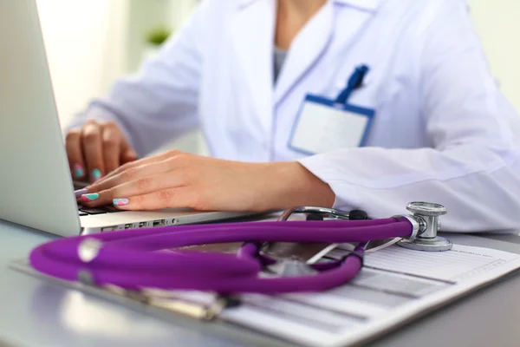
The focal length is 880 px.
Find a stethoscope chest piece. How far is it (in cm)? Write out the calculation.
Position in the image: (426, 228)
Opposite edges: (424, 202), (429, 251)
Apparent size = sqrt((429 - 424)**2 + (251 - 202)**2) = 49 px
Physical size ~ 3.8 cm
Distance = focal length * physical size / apparent size = 880 * 3.8 / 49 = 68.2 cm
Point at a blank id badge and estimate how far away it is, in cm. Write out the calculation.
Position in the image: (332, 121)
Opposite edges: (290, 148), (367, 70)
Apparent size = sqrt((367 - 290)**2 + (148 - 70)**2) = 110 px
Physical size ~ 14.2 cm
Distance = focal length * physical size / apparent size = 880 * 14.2 / 110 = 113.6 cm
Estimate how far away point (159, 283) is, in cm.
51.9
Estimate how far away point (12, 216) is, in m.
0.714
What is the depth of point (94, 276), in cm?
53.3
